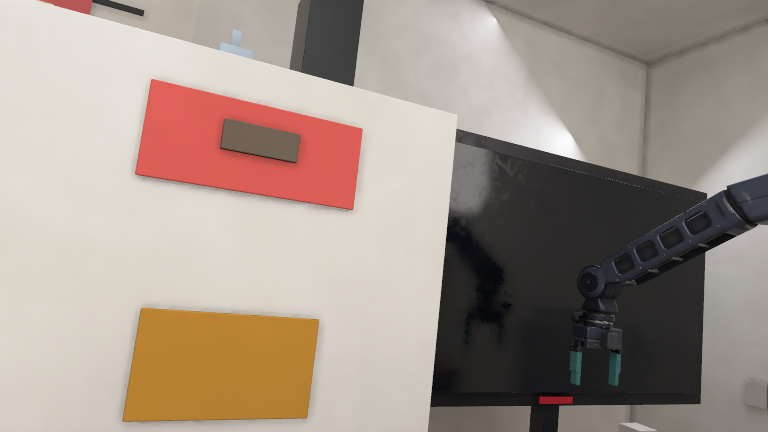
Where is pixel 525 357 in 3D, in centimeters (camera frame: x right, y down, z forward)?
(38.5, 38.5, 133.6)

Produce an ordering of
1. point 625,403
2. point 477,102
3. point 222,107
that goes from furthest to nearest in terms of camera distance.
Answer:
point 477,102
point 625,403
point 222,107

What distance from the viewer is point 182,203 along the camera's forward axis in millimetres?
608

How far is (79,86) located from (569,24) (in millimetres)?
2481

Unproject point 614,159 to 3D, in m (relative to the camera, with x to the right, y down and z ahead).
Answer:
(1.263, -0.310, 2.688)

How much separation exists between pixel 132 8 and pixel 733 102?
104.56 inches

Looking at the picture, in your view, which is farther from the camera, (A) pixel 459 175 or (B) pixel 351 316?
(A) pixel 459 175

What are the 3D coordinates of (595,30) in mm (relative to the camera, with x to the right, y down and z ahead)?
(1095, -961, 2540)

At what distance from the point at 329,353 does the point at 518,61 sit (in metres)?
2.156

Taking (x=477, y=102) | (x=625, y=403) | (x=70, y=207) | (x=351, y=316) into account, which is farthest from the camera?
(x=477, y=102)

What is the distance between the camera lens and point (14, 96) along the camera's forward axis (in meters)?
0.544

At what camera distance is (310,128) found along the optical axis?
676 millimetres

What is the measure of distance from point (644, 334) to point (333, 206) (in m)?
1.282

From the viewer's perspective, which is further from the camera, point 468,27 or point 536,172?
point 468,27

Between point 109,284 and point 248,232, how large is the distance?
0.169m

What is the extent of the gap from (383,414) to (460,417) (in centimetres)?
164.6

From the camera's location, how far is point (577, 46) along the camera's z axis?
8.616ft

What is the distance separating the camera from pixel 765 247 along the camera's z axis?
7.039 ft

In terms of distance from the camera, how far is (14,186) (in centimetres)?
53.9

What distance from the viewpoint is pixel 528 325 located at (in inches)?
53.02

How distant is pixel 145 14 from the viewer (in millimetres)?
1757

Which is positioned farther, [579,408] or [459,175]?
[579,408]

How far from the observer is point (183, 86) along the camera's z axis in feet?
2.008
